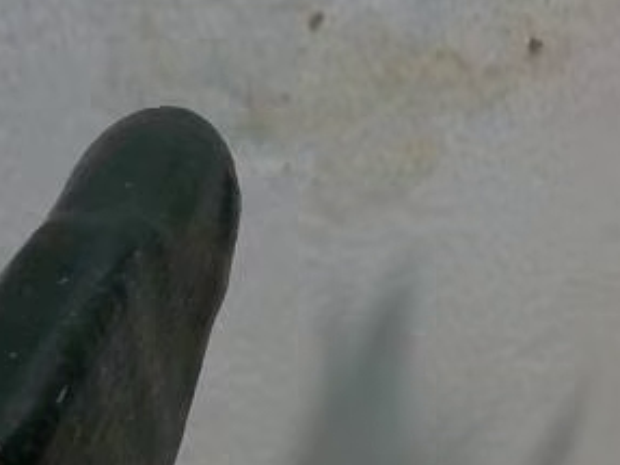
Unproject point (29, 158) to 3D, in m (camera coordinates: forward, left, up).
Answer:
(0.190, 0.058, 0.016)

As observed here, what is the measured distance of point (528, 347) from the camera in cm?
29.5

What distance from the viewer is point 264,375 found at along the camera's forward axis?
248 mm

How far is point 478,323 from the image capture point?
27.8 centimetres

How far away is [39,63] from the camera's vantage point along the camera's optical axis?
0.592 ft

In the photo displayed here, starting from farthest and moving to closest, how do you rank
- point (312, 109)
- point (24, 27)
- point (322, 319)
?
1. point (322, 319)
2. point (312, 109)
3. point (24, 27)

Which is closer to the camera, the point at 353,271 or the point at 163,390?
the point at 163,390

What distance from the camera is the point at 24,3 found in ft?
0.567

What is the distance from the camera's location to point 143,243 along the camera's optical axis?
7.6 centimetres

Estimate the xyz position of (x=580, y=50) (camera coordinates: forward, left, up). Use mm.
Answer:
(237, -76, 52)

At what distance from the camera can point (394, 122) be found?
0.224m

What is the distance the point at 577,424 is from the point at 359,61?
19.1 cm

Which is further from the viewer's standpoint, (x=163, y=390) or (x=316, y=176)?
(x=316, y=176)

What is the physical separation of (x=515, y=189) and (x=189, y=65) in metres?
0.109

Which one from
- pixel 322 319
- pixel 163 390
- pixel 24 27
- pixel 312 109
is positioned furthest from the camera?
pixel 322 319

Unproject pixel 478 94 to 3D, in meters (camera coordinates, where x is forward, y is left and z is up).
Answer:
(0.231, -0.045, 0.038)

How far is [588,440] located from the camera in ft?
1.120

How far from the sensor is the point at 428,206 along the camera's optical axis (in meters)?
0.244

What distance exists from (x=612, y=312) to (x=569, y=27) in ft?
0.394

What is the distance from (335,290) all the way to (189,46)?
0.277ft

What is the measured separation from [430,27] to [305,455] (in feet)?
0.443

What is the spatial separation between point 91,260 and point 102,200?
1.1 cm
